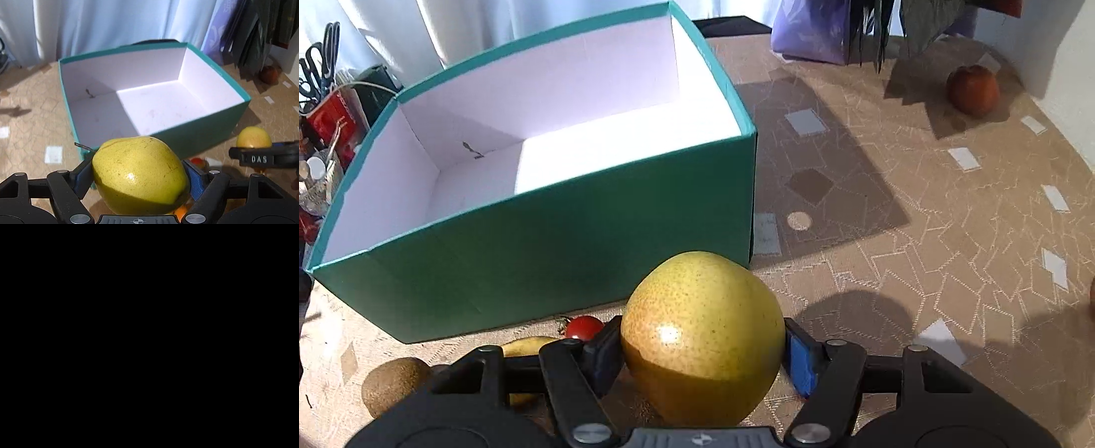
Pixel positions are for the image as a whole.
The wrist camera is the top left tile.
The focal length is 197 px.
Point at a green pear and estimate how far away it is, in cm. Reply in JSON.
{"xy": [139, 175], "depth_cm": 10.9}
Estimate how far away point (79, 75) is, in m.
0.371
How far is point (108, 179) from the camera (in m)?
0.115
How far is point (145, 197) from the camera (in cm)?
10.6
